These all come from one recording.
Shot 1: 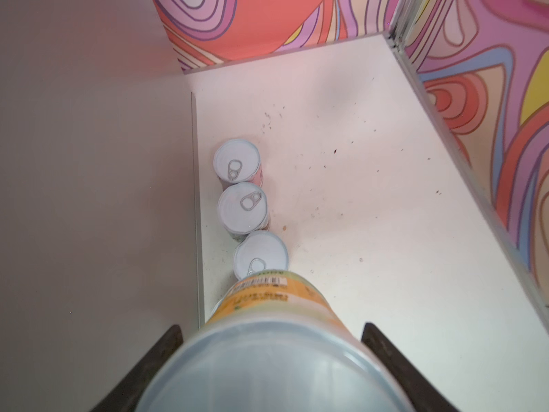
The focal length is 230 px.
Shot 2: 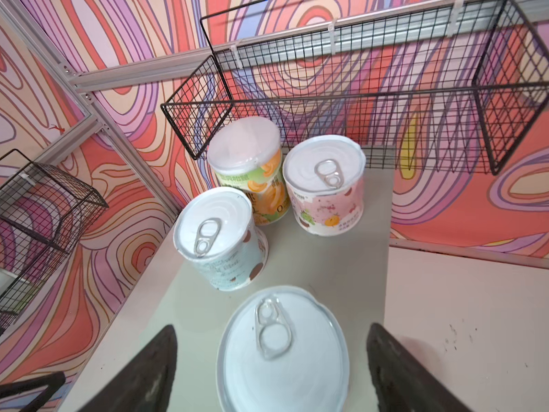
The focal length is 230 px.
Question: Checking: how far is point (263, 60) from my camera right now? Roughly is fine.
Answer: Approx. 358mm.

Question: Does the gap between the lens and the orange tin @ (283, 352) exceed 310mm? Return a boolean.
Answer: False

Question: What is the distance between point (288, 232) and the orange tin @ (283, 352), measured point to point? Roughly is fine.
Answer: Approx. 133mm.

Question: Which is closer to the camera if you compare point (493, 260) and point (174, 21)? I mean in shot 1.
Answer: Point (493, 260).

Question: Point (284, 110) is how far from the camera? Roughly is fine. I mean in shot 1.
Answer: Approx. 474mm.

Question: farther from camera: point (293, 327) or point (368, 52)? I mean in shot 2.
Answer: Point (368, 52).

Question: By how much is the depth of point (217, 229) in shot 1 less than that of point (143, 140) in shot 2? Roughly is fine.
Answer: 279mm.

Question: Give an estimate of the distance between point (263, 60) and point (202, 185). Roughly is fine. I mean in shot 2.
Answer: Approx. 464mm.

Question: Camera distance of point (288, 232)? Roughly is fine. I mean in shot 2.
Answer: Approx. 255mm.

